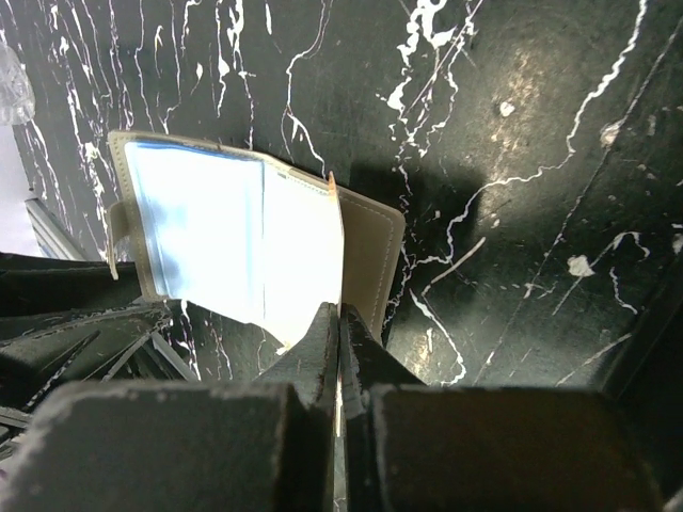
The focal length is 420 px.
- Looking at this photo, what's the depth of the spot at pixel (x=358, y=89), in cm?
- Approximately 15 cm.
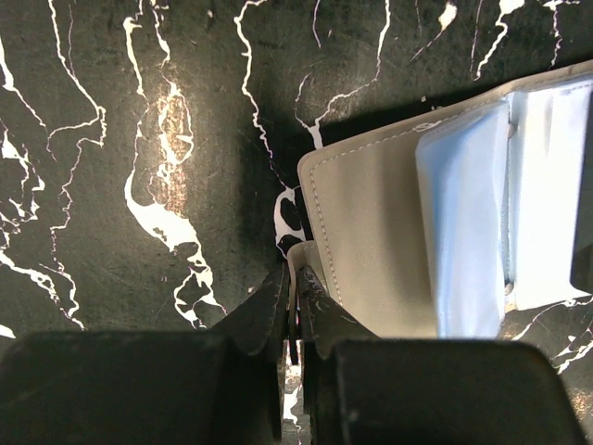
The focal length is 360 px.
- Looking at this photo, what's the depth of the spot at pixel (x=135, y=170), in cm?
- Approximately 13 cm.
